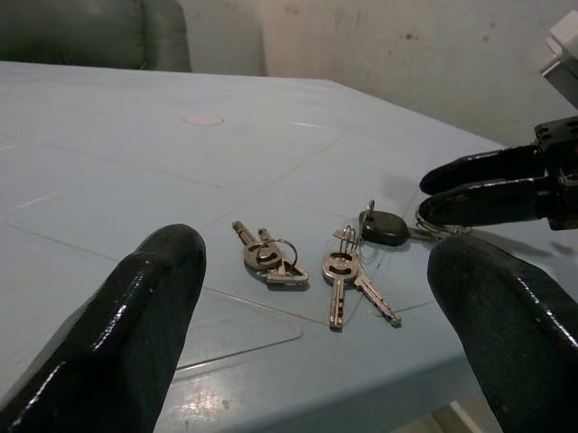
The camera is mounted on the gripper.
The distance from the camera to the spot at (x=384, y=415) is 6 in.
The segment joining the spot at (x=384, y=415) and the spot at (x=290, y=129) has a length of 15 in.
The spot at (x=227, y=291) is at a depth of 8 in.
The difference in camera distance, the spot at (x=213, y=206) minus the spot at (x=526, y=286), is 8 in.
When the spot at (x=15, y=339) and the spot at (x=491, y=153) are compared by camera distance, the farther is the spot at (x=491, y=153).
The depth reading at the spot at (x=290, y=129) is 19 in.
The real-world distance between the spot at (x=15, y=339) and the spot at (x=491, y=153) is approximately 12 in.
